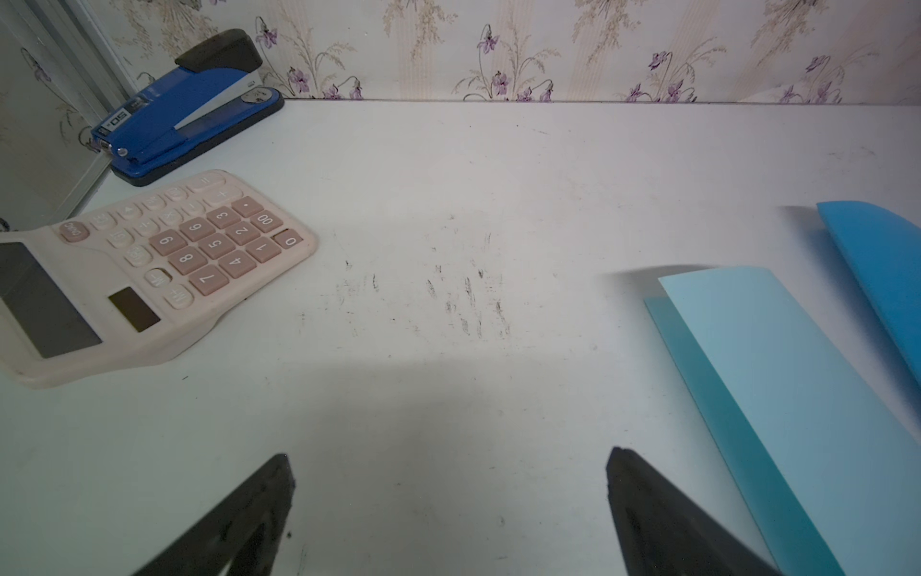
Seen from the camera, the calculator at pixel column 149, row 270 lies at a depth of 193 millimeters.
I need to move sideways to line up with the calculator at pixel column 149, row 270, and the move is 183 millimeters left.
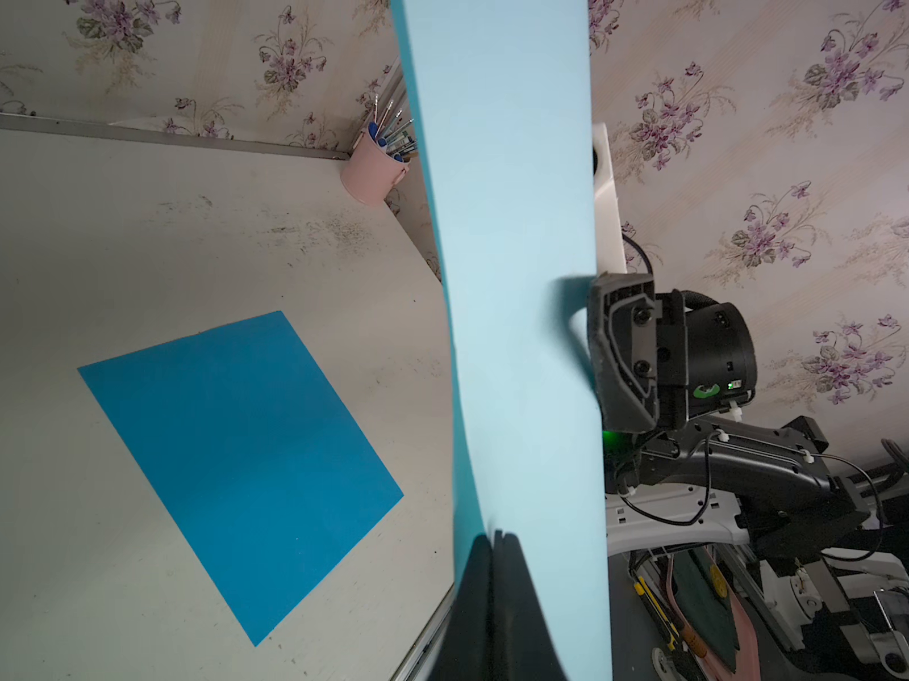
Seen from the camera, the dark blue sheet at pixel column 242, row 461 lies at a depth of 419 millimeters.
I need to move sideways to line up with the dark blue sheet, and the move is 279 millimeters left.
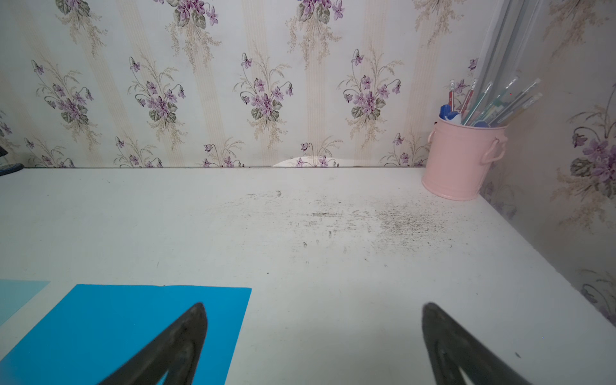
Seen from the camera, the bright blue paper at pixel column 116, row 326 lies at a depth of 217 millimeters.
I need to move sideways to line up with the bright blue paper at pixel column 116, row 326, and the move is 196 millimeters left.
